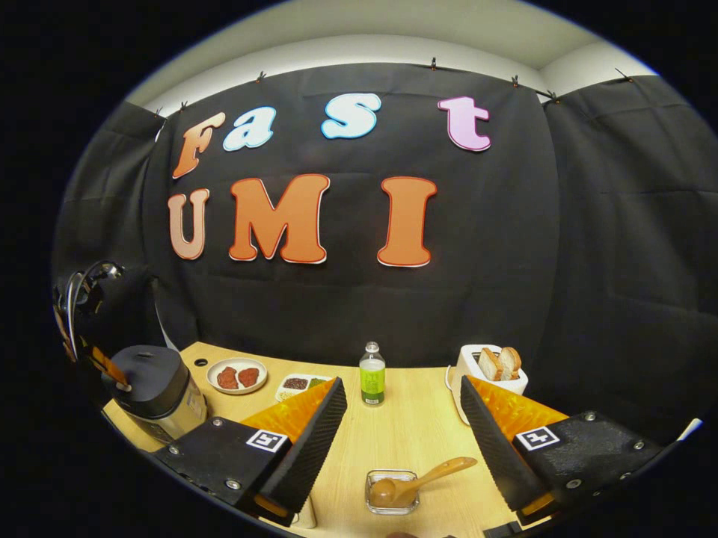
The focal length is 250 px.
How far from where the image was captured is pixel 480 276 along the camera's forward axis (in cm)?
69.0

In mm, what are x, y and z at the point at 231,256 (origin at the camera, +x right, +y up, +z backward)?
(-449, 50, -753)

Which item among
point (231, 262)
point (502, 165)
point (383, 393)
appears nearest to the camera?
point (383, 393)

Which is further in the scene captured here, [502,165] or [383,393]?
[502,165]

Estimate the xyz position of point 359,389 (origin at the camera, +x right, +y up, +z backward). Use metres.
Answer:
(-0.013, -0.388, -0.605)

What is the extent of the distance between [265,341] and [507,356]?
78.6 centimetres

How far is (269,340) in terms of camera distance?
809 mm

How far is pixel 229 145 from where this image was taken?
687 millimetres

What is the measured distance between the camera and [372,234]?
707mm

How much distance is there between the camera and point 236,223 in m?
0.732

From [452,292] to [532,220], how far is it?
16.08 inches

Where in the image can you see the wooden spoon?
[418, 483]

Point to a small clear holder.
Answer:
(390, 502)

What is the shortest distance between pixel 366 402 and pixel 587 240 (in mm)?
869

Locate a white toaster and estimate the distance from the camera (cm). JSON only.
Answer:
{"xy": [468, 360], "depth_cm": 47.3}

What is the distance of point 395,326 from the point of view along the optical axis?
0.745 m

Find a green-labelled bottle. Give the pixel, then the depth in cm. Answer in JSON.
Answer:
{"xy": [371, 374], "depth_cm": 50.2}

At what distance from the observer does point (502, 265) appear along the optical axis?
67.6 centimetres

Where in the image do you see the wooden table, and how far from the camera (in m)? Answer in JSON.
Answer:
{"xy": [406, 427], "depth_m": 0.430}

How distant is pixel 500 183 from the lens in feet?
2.086

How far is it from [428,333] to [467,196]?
521mm

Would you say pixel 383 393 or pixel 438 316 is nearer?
pixel 383 393

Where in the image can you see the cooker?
(156, 391)
